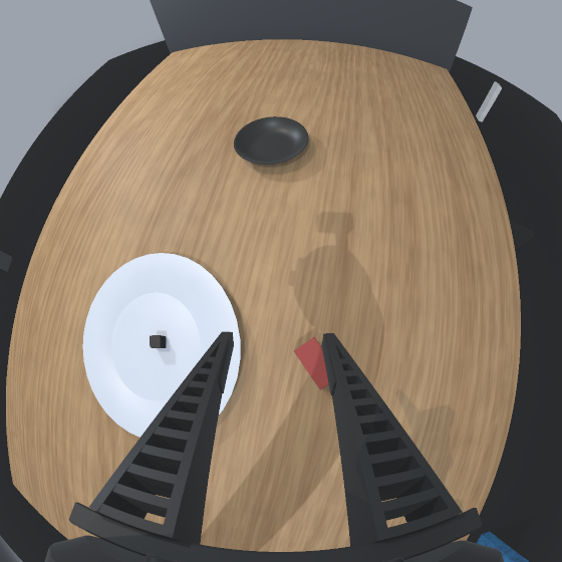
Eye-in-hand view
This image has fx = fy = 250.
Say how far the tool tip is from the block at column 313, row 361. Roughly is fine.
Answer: roughly 7 inches
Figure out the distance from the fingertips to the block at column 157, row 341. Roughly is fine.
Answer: roughly 10 inches
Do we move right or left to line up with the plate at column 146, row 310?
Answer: left
